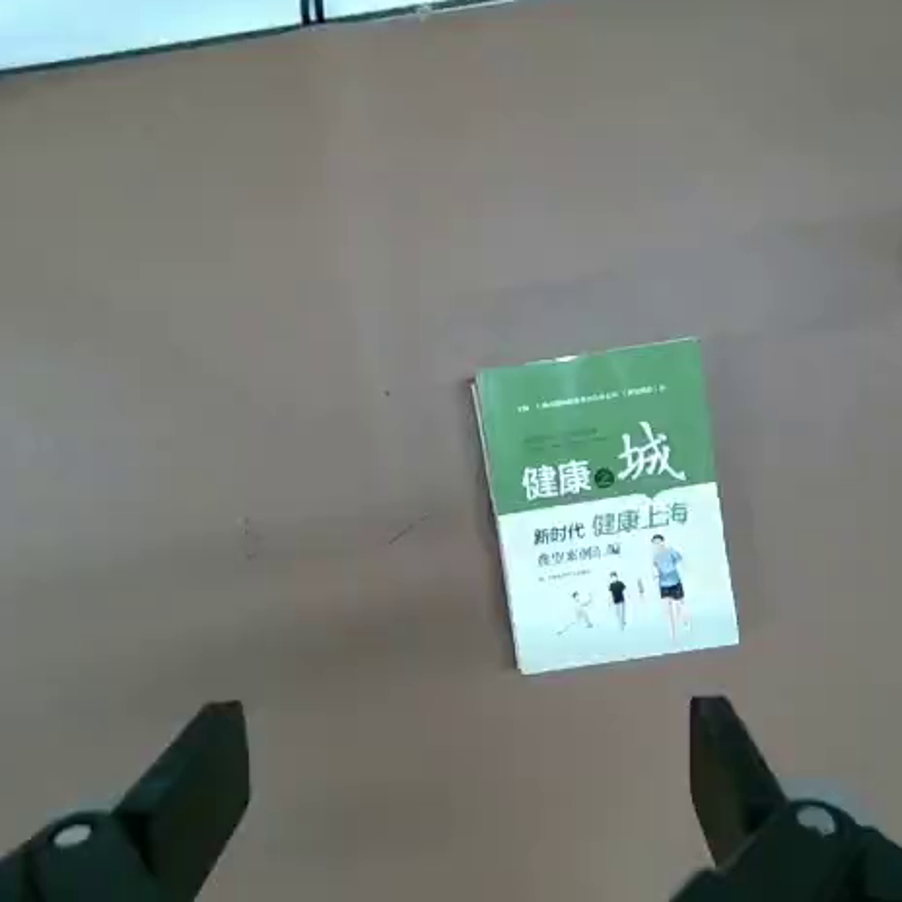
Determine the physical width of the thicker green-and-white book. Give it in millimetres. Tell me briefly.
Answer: 174 mm
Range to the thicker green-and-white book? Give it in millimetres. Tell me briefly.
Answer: The depth is 585 mm.
